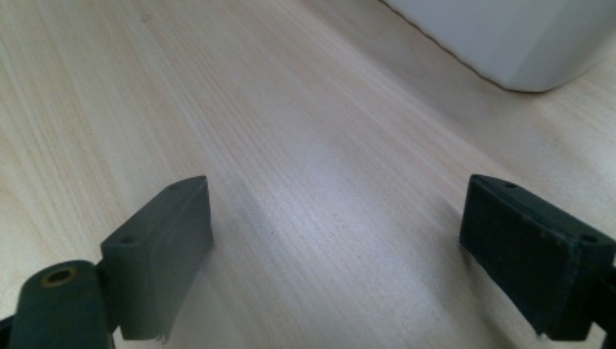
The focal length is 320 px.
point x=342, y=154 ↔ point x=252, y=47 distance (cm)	8.1
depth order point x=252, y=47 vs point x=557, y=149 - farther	point x=252, y=47
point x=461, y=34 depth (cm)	15.6
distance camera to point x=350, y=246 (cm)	11.9
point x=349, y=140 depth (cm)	14.0
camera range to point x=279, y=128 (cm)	14.4
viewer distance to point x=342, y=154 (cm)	13.7
